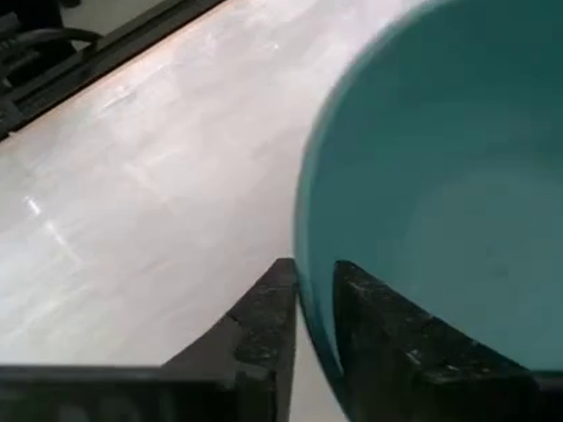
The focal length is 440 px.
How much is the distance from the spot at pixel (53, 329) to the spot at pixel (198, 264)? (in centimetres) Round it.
That's roughly 6 cm.

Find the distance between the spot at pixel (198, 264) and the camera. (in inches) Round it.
Depth: 8 in.

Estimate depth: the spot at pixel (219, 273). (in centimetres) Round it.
Depth: 20 cm.

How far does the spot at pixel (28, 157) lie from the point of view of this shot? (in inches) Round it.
I'd say 8 in.

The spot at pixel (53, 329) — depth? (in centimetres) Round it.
Estimated at 18 cm.

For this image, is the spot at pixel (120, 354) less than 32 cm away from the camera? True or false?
true

